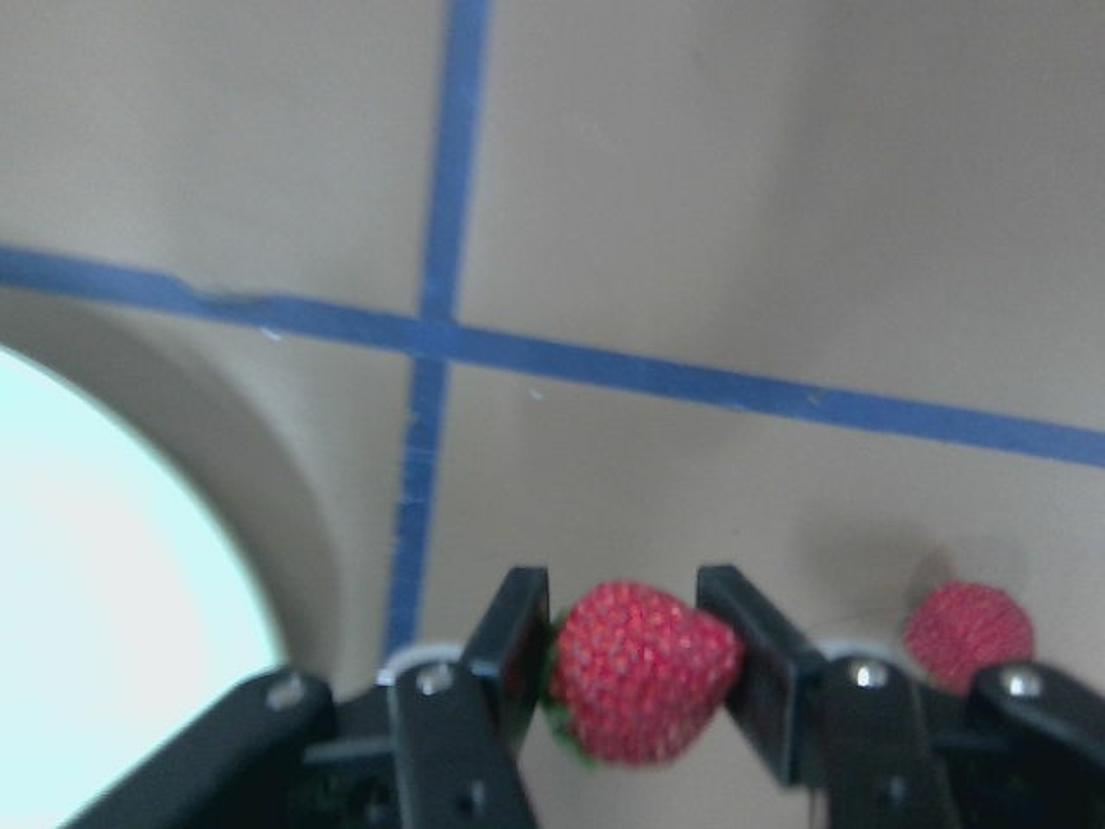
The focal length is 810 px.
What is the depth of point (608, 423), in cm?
21.5
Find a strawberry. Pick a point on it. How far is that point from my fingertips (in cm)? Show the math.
Where the fingertips would meet: at (624, 608), depth ≈ 15.9 cm
Strawberry: at (646, 665), depth ≈ 13.1 cm
Ahead = object depth − fingertip depth = 13.1 − 15.9 = -2.8 cm
Right of the fingertips ≈ 0.2 cm
Down from the fingertips ≈ 0.3 cm
Total distance = √(ahead² + right² + down²) = √((-2.8)² + 0.2² + 0.3²) = 2.8 cm
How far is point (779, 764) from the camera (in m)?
0.08
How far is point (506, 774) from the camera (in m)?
0.08
